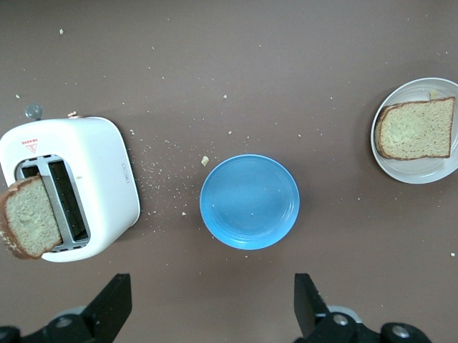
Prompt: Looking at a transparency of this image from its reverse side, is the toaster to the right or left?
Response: right

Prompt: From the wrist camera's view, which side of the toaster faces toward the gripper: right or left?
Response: right

